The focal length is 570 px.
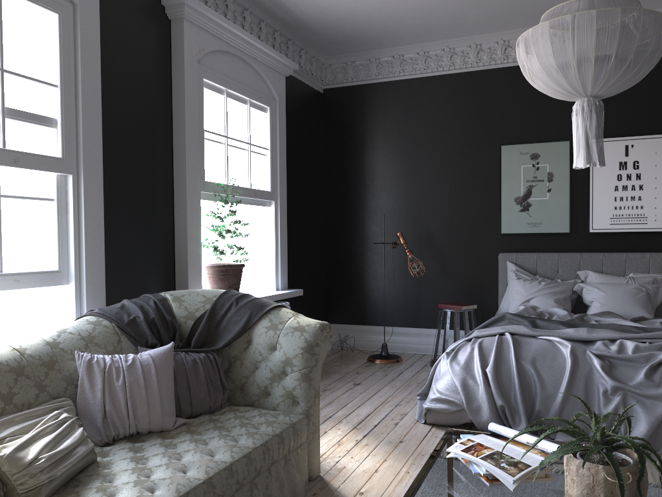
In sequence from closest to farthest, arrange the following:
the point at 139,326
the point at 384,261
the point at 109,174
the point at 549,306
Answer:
the point at 139,326, the point at 109,174, the point at 549,306, the point at 384,261

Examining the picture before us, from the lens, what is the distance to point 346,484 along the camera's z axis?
135 inches

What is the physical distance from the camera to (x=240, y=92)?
18.5ft

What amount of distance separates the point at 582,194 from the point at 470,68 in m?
2.03

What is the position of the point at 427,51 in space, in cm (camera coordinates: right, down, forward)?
(121, -260, 716)

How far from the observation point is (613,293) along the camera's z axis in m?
5.86

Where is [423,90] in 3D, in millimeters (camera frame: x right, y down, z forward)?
(1168, -2141, 7266)

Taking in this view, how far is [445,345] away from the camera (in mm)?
6449

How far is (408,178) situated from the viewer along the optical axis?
738 cm

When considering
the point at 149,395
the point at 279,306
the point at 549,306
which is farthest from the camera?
the point at 549,306

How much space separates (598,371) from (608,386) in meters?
0.11

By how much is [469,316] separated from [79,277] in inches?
189

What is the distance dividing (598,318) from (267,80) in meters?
4.08

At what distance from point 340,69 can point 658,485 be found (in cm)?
659

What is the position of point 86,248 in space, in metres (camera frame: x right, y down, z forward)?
(-1.63, -0.07, 3.81)

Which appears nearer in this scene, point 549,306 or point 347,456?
point 347,456

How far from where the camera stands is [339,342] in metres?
7.78

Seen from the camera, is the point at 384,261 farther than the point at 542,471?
Yes

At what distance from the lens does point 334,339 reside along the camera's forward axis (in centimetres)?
781

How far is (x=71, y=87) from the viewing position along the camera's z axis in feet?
12.2

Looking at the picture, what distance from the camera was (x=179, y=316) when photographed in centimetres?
362

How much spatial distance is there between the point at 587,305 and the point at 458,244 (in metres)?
1.69

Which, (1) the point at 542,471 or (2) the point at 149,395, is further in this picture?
(2) the point at 149,395
